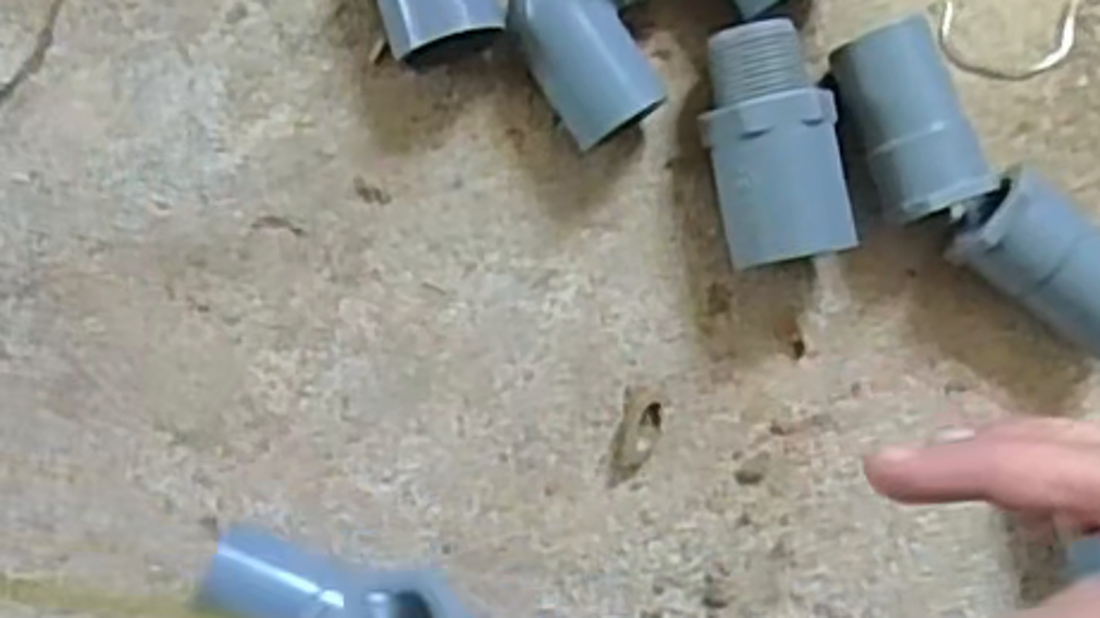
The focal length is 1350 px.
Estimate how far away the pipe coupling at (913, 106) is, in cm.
37.3
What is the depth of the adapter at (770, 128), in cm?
37.1
